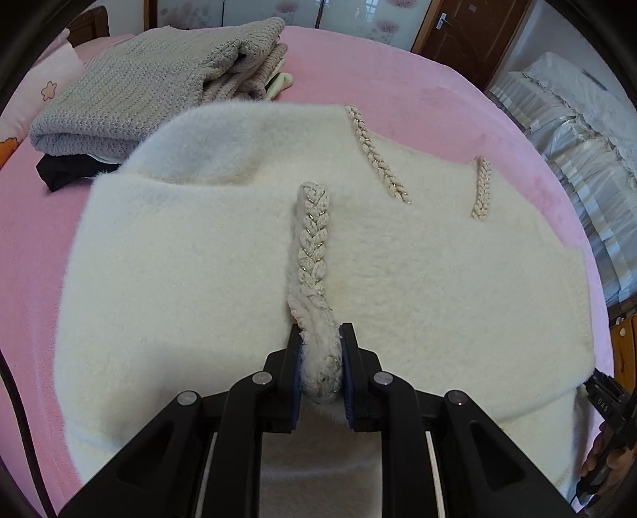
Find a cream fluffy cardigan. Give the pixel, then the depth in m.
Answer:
(199, 279), 0.116 m

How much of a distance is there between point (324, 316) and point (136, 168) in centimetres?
16.4

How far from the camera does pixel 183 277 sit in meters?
0.114

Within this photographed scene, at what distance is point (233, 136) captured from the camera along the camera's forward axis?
5.70 inches

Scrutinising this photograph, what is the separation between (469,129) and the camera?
333mm

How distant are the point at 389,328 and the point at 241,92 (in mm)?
245

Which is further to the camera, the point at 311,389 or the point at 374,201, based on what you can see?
the point at 374,201

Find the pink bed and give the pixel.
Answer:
[32, 239]

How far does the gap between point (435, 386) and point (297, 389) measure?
0.087 meters

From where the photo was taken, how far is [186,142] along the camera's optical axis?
13.7 centimetres

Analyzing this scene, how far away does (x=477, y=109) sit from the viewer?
44.1 centimetres

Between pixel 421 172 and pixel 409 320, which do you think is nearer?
pixel 409 320

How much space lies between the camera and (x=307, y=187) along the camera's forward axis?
151mm

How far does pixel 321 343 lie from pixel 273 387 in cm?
3.8

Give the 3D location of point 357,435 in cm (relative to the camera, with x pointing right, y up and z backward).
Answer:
(1.9, -7.7, -9.3)

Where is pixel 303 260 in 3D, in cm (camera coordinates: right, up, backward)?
(-0.7, 0.5, -13.1)

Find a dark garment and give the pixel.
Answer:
(60,171)

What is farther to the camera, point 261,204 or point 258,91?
point 258,91

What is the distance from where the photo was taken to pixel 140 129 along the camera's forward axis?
4.78 inches

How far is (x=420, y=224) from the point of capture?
0.539 ft
